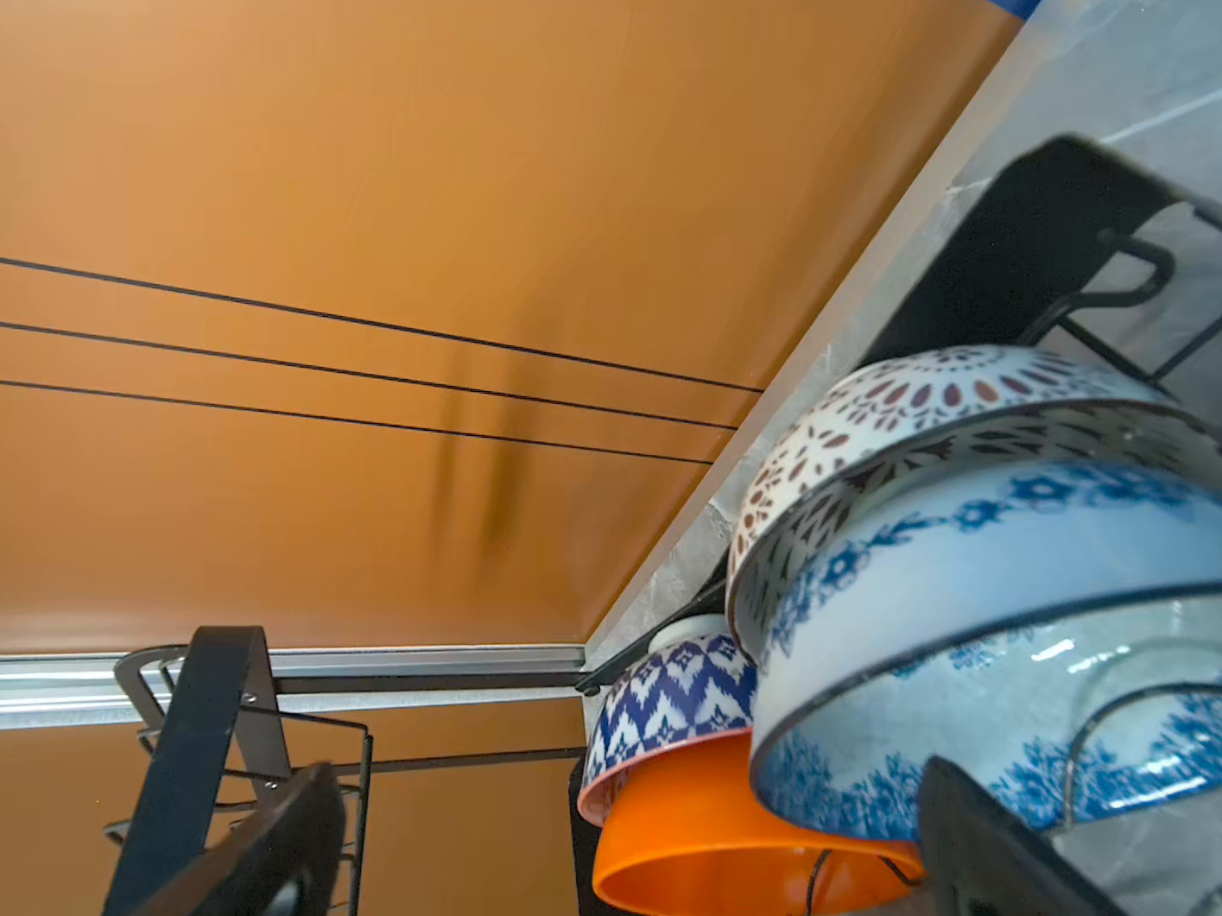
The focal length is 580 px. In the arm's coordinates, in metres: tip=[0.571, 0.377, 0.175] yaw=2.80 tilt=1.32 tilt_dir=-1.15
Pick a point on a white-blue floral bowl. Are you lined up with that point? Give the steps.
White-blue floral bowl: pixel (1024, 592)
Where the gripper would land if lowered vertically: (1155, 743)
Error right in the image ≈ 0.039 m (measured parallel to the ground, though from here the point appears left of the landing spot)
Error up in the image ≈ 0.028 m
Image right, in the arm's axes = (cos(yaw), sin(yaw)) = (cos(2.80), sin(2.80)) = (-0.942, 0.335)
Image up, in the arm's axes = (-sin(yaw), cos(yaw)) = (-0.335, -0.942)
Move = error right · image right + error up · image up = 0.039 · (-0.942, 0.335) + 0.028 · (-0.335, -0.942) = (-0.046, -0.013) m
Goal = tip + move = (0.571, 0.377) + (-0.046, -0.013) = (0.525, 0.364) m
Length of the move = √((-0.046)² + (-0.013)²) = 0.048 m
Lined up (within 0.02 m)? 0.048 ≥ 0.02, so no
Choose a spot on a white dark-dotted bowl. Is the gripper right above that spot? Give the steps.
White dark-dotted bowl: pixel (938, 413)
Where the gripper would land if lowered vertically: (1155, 743)
Error right in the image ≈ 0.025 m (measured parallel to the ground, though from here the point appears left of the landing spot)
Error up in the image ≈ 0.060 m
Image right, in the arm's axes = (cos(yaw), sin(yaw)) = (cos(2.80), sin(2.80)) = (-0.942, 0.335)
Image up, in the arm's axes = (-sin(yaw), cos(yaw)) = (-0.335, -0.942)
Move = error right · image right + error up · image up = 0.025 · (-0.942, 0.335) + 0.060 · (-0.335, -0.942) = (-0.044, -0.048) m
Goal = tip + move = (0.571, 0.377) + (-0.044, -0.048) = (0.527, 0.329) m
Length of the move = √((-0.044)² + (-0.048)²) = 0.065 m
Lined up (within 0.02 m)? 0.065 ≥ 0.02, so no
